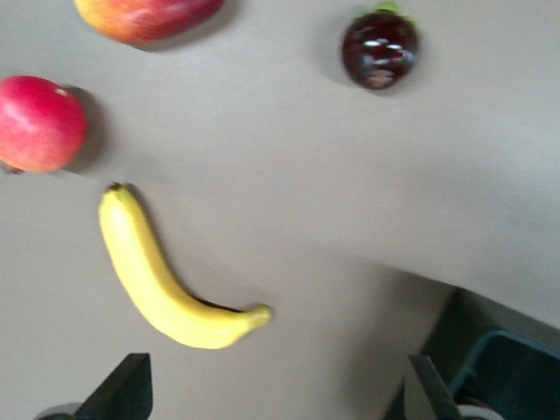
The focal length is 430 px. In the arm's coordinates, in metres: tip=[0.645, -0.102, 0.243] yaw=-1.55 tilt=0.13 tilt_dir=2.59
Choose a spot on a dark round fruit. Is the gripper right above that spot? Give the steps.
Dark round fruit: at (380, 47)
Spot straight below the gripper: (312, 229)
Error right in the picture ≈ 0.055 m
Error up in the picture ≈ 0.152 m
Picture right, in the arm's axes = (cos(yaw), sin(yaw)) = (cos(-1.55), sin(-1.55)) = (0.021, -1.000)
Picture up, in the arm's axes = (-sin(yaw), cos(yaw)) = (1.000, 0.021)
Move = error right · picture right + error up · picture up = 0.055 · (0.021, -1.000) + 0.152 · (1.000, 0.021) = (0.153, -0.052) m
New position = tip + move = (0.645, -0.102) + (0.153, -0.052) = (0.798, -0.154) m
Length of the move = √(0.153² + (-0.052)²) = 0.162 m
Lined up (within 0.02 m)? 0.162 ≥ 0.02, so no
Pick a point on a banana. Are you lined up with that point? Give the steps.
Banana: at (188, 321)
Spot straight below the gripper: (312, 229)
Error right in the picture ≈ -0.115 m
Error up in the picture ≈ -0.081 m
Picture right, in the arm's axes = (cos(yaw), sin(yaw)) = (cos(-1.55), sin(-1.55)) = (0.021, -1.000)
Picture up, in the arm's axes = (-sin(yaw), cos(yaw)) = (1.000, 0.021)
Move = error right · picture right + error up · picture up = -0.115 · (0.021, -1.000) + (-0.081) · (1.000, 0.021) = (-0.083, 0.113) m
New position = tip + move = (0.645, -0.102) + (-0.083, 0.113) = (0.562, 0.011) m
Length of the move = √((-0.083)² + 0.113²) = 0.140 m
Lined up (within 0.02 m)? 0.140 ≥ 0.02, so no
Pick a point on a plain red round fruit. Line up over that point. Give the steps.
Plain red round fruit: at (30, 119)
Spot straight below the gripper: (312, 229)
Error right in the picture ≈ -0.216 m
Error up in the picture ≈ 0.105 m
Picture right, in the arm's axes = (cos(yaw), sin(yaw)) = (cos(-1.55), sin(-1.55)) = (0.021, -1.000)
Picture up, in the arm's axes = (-sin(yaw), cos(yaw)) = (1.000, 0.021)
Move = error right · picture right + error up · picture up = -0.216 · (0.021, -1.000) + 0.105 · (1.000, 0.021) = (0.100, 0.218) m
New position = tip + move = (0.645, -0.102) + (0.100, 0.218) = (0.745, 0.116) m
Length of the move = √(0.100² + 0.218²) = 0.240 m
Lined up before the move (within 0.02 m)? 0.240 ≥ 0.02, so no
